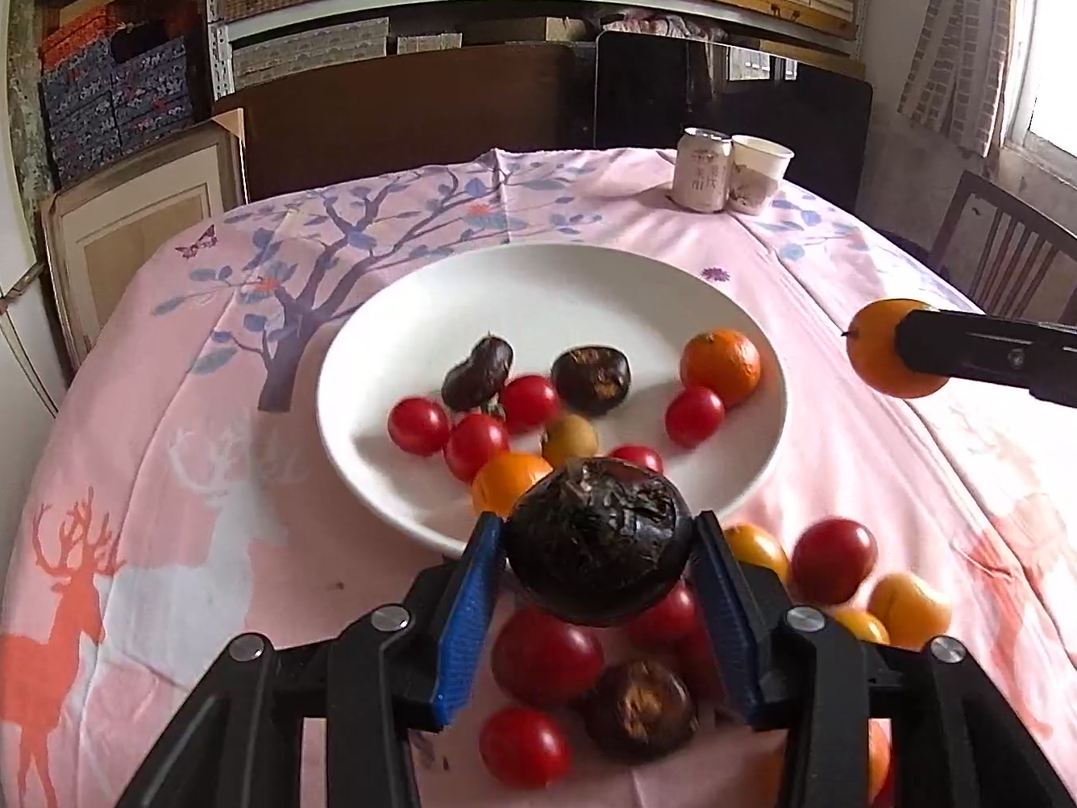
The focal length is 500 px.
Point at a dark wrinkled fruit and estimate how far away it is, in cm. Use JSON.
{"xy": [600, 542], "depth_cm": 10.3}
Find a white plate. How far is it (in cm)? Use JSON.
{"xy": [410, 348], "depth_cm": 29.4}
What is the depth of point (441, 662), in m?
0.069
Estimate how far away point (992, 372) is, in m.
0.104
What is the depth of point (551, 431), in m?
0.229
